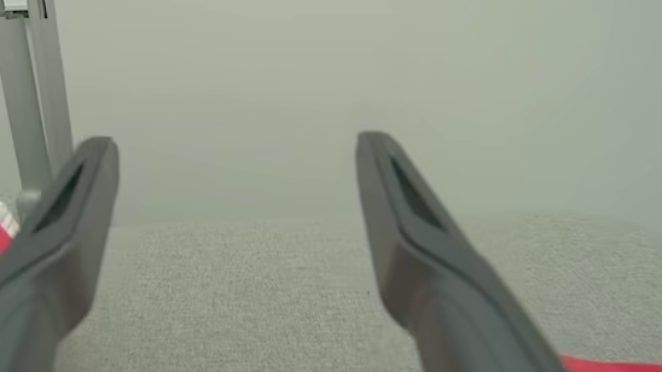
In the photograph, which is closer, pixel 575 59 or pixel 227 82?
pixel 227 82

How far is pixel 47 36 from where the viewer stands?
0.638 metres

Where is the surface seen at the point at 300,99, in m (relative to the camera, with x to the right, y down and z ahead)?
(-0.037, -0.106, 0.739)

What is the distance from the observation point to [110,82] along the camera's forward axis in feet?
2.228

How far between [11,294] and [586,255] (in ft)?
1.462

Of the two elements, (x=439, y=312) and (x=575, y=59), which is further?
(x=575, y=59)

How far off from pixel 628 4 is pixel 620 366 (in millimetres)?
568

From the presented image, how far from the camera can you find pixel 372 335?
0.361m

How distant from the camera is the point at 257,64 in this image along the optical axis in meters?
0.706

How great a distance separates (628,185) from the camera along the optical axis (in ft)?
2.946

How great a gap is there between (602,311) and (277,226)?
0.698 feet

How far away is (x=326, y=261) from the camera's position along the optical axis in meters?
0.425

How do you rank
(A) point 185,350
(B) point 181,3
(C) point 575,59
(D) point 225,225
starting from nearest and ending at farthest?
(A) point 185,350 < (D) point 225,225 < (B) point 181,3 < (C) point 575,59

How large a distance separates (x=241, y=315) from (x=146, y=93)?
1.363 feet

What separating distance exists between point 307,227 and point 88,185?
374mm

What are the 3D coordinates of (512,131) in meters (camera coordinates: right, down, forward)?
(0.229, -0.073, 0.820)

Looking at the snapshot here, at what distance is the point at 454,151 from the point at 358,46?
19.7cm

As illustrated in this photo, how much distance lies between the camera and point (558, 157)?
85.2 cm

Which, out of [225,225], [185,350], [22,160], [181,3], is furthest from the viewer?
[22,160]

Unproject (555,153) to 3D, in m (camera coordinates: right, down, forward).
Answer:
(0.288, -0.045, 0.849)

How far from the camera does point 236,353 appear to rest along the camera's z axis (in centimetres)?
33.6

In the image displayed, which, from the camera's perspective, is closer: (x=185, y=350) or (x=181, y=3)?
(x=185, y=350)

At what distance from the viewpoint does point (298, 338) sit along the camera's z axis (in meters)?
0.350
